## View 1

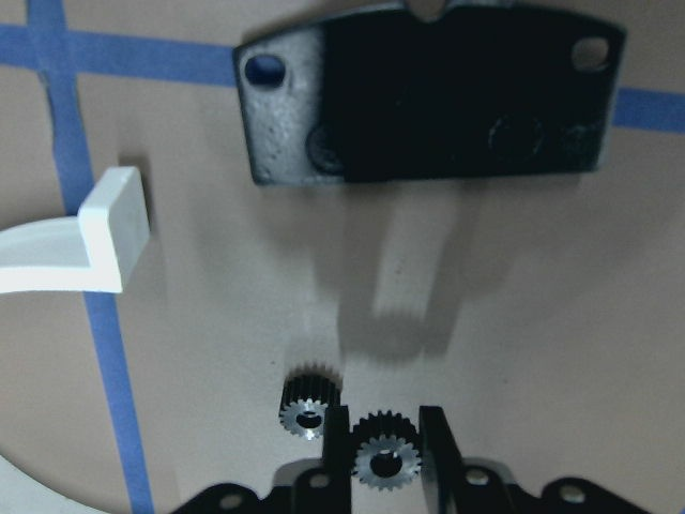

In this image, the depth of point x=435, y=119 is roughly 115 mm.
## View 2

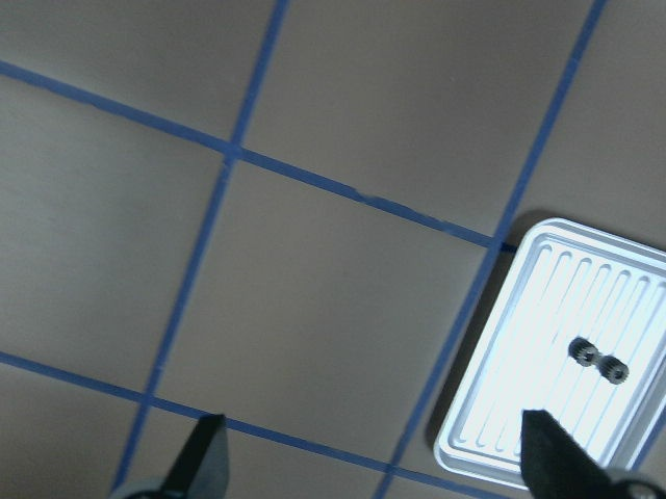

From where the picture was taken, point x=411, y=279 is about 424 mm away.
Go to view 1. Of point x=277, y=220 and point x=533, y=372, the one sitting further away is point x=533, y=372.
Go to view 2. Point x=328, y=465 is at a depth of 463 mm.
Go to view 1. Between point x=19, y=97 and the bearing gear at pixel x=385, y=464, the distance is 135 mm.
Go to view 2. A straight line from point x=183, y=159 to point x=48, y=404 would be 257 mm long.
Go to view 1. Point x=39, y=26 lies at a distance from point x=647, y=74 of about 146 mm.
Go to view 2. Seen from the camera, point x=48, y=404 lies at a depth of 435 mm.
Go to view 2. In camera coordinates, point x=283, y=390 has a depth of 443 mm.
